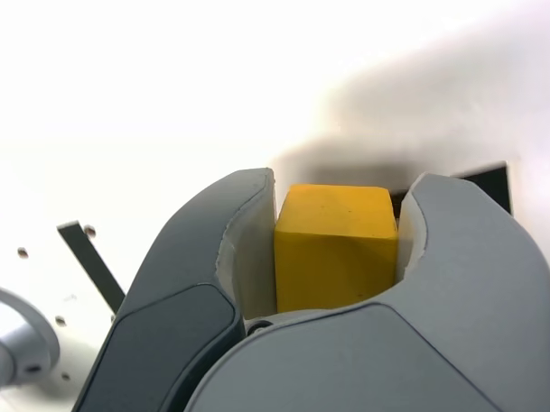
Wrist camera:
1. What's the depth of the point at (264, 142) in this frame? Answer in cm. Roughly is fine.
about 20 centimetres
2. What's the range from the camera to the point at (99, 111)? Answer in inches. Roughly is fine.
about 8 inches
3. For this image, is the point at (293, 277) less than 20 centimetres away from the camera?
yep
